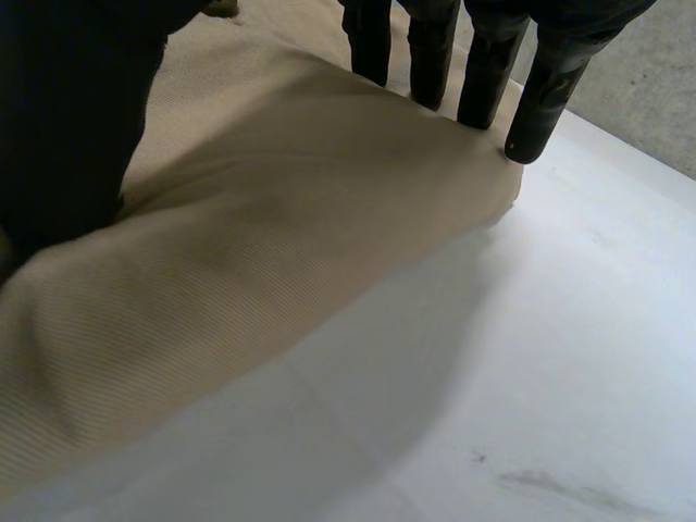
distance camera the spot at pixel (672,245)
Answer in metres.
0.259
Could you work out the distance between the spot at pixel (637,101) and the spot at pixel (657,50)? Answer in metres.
0.052
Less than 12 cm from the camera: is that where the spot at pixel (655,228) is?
No.
